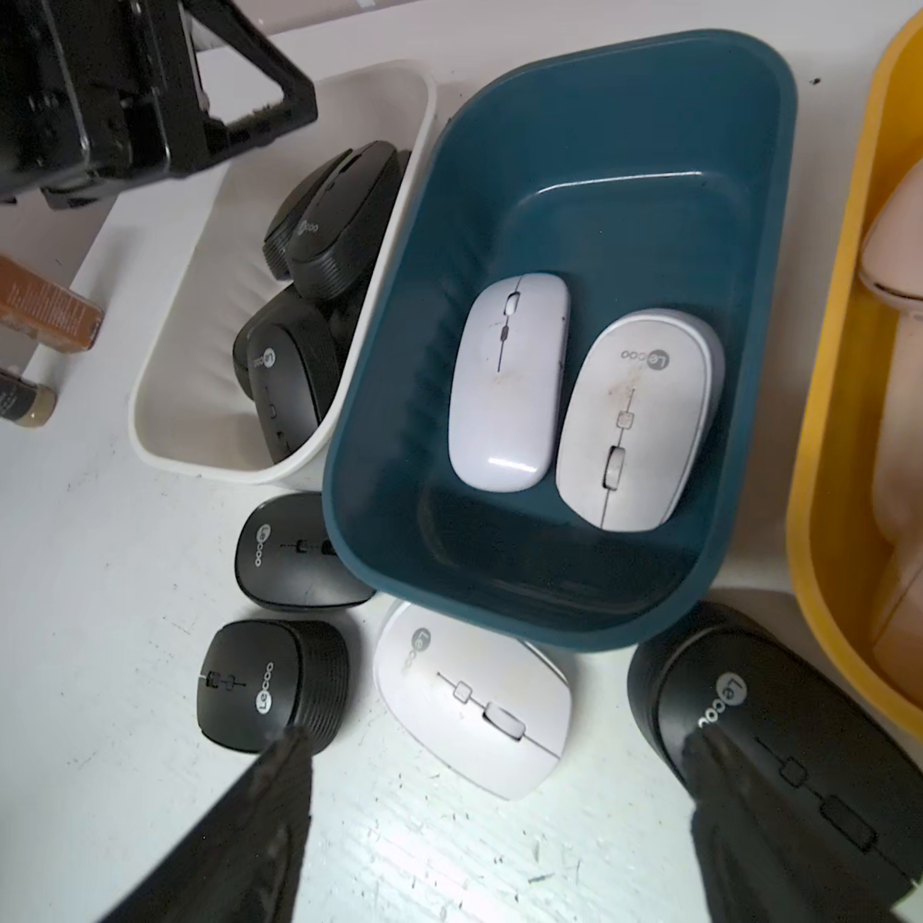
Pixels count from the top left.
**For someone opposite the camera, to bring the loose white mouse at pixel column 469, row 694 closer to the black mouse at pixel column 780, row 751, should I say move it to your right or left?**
left

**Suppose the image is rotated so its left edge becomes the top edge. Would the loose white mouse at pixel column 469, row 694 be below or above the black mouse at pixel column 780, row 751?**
above

